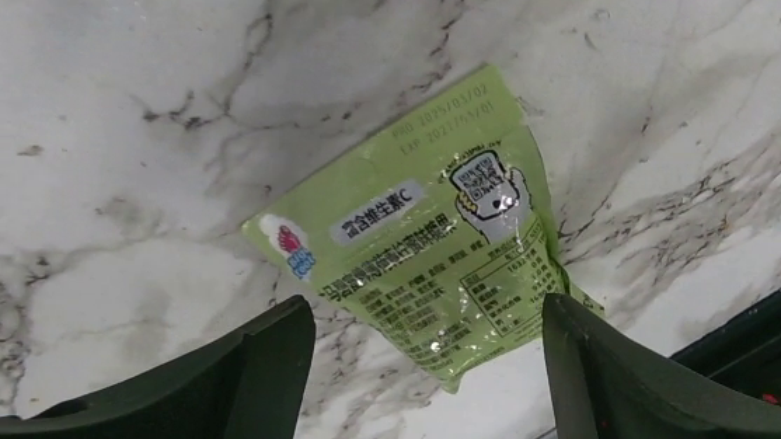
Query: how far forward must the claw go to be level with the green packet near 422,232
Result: 23 mm
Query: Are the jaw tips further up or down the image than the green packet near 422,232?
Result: down
